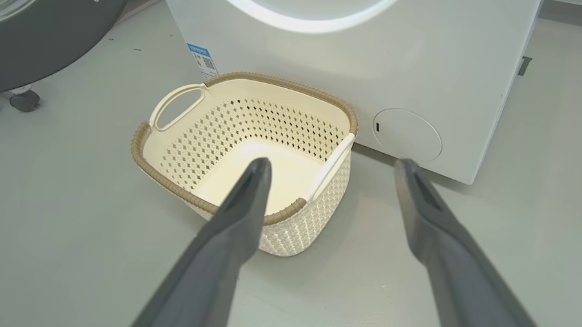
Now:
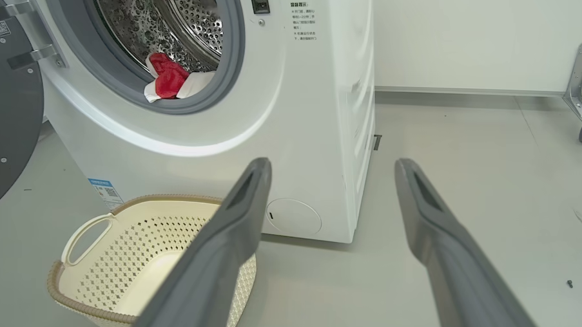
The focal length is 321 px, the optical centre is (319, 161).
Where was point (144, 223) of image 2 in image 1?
[236, 102]
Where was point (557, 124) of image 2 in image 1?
out of view
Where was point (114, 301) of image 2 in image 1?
[195, 181]
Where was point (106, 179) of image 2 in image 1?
[204, 46]
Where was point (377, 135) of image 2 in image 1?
[526, 57]
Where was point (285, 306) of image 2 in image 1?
[371, 233]
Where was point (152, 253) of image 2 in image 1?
[241, 136]
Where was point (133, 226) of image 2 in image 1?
[225, 104]
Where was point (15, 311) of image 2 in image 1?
[111, 164]
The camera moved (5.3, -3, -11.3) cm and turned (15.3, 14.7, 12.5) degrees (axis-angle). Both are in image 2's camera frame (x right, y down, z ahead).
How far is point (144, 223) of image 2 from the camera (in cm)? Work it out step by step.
Match in image 1: (236, 102)
Lens distortion: small
Without the rotation = (236, 102) rotated by (-15.3, -14.7, -12.5) degrees = (138, 218)
Disparity in x = 138 − 144 = -6 px, too small to triangulate
Estimated depth ≈ 61.9 cm
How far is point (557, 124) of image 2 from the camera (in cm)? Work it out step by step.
Match in image 1: out of view, so can't triangulate
Estimated depth ≈ 93.5 cm
